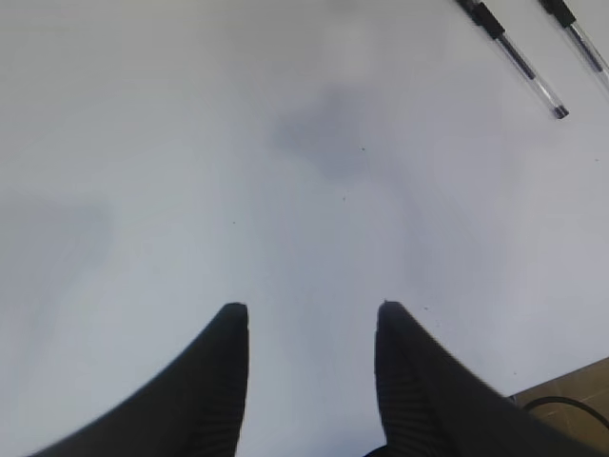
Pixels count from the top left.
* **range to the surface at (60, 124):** 317mm
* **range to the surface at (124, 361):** 308mm
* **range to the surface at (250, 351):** 321mm
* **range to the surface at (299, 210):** 337mm
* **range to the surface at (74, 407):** 300mm
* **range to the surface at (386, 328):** 104mm
